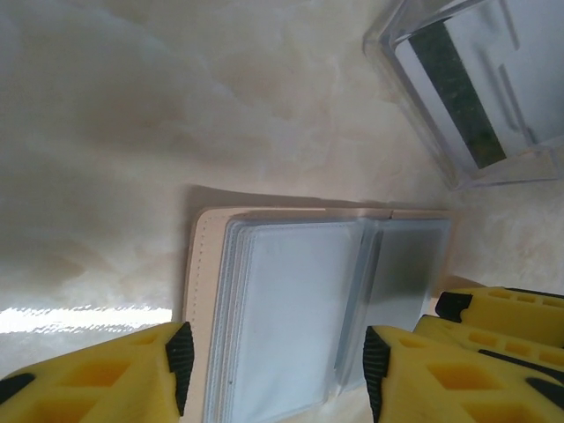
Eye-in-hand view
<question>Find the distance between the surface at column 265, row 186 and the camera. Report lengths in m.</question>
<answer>0.136</answer>
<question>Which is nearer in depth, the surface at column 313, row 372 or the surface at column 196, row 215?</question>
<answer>surface at column 196, row 215</answer>
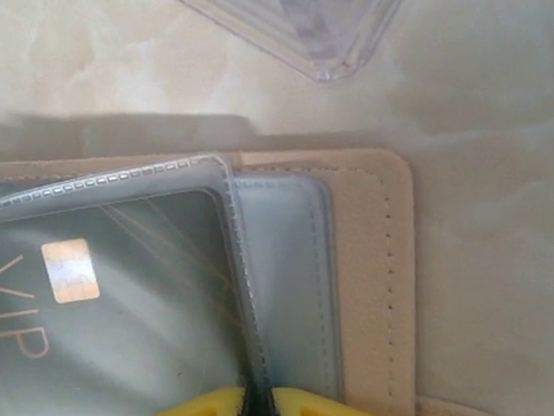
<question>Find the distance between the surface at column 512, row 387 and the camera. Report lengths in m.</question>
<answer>0.080</answer>
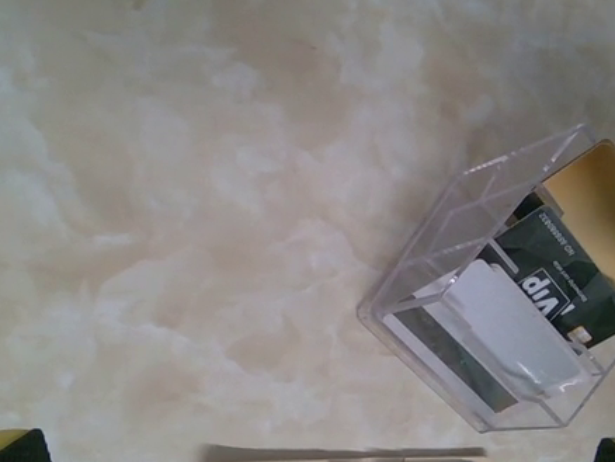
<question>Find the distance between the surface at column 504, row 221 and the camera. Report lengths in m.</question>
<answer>0.233</answer>
